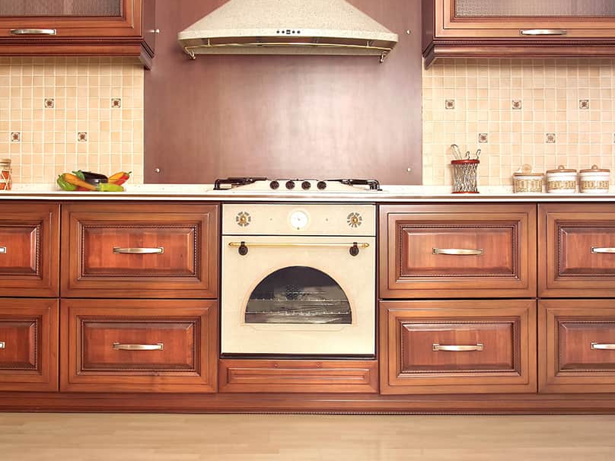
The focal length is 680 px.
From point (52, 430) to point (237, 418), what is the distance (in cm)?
65

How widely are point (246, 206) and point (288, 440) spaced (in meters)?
0.86

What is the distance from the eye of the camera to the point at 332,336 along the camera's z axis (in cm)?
257

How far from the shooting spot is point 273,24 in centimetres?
276

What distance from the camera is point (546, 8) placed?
2894 millimetres

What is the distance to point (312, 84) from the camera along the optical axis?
3.15 meters

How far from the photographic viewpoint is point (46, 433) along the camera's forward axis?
2.28 m

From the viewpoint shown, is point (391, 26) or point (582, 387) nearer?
point (582, 387)

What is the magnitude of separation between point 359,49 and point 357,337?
1.32 meters

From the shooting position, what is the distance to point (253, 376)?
2.55 meters

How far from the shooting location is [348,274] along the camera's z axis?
258 centimetres

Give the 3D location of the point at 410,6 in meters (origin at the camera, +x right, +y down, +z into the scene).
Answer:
(0.48, -1.05, 3.16)

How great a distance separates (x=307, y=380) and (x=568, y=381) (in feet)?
3.22

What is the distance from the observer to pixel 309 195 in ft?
8.41

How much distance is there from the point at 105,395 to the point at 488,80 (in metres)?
2.19

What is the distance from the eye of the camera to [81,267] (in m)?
2.53

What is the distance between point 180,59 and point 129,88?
274 mm

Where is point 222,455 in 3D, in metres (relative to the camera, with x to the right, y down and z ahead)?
(-0.26, 0.69, 2.10)

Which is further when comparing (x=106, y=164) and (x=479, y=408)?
(x=106, y=164)

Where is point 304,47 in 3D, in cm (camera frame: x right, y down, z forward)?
(-1, -83, 304)

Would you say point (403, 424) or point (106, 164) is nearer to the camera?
point (403, 424)
